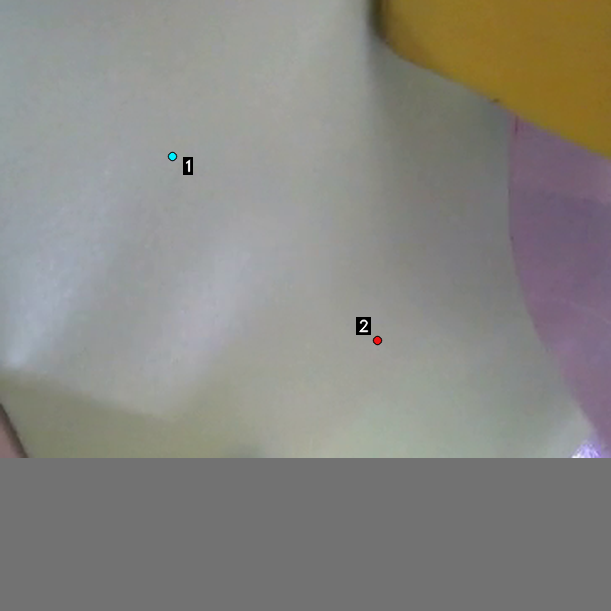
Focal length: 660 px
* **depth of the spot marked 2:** 10.9 centimetres
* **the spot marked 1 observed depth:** 7.1 centimetres
